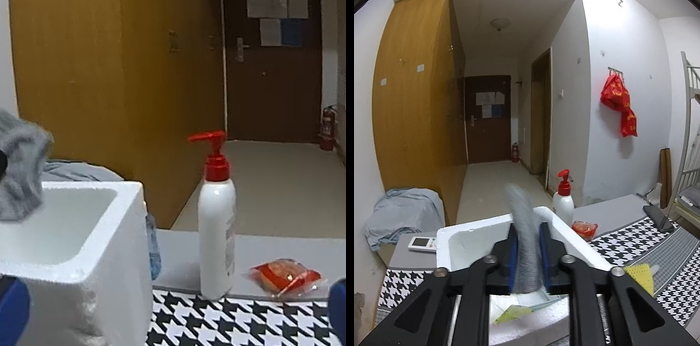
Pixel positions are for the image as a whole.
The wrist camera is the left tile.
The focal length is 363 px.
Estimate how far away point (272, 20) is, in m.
3.398
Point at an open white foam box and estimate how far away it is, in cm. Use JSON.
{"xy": [58, 305], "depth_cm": 21.3}
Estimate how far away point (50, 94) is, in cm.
153.5
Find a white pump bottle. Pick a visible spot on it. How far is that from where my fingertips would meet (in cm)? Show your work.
Where the fingertips would meet: at (180, 275), depth ≈ 12.9 cm
White pump bottle: at (215, 234), depth ≈ 38.9 cm
Ahead = object depth - fingertip depth = 38.9 - 12.9 = 26.0 cm
Right of the fingertips ≈ 3.9 cm
Down from the fingertips ≈ 2.7 cm
Total distance = sqrt(ahead^2 + right^2 + down^2) = sqrt(26.0^2 + 3.9^2 + 2.7^2) = 26.4 cm
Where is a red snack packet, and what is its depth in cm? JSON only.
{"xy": [286, 277], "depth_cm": 41.5}
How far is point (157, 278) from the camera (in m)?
0.469
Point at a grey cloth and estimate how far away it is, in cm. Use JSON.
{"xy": [7, 165], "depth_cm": 23.7}
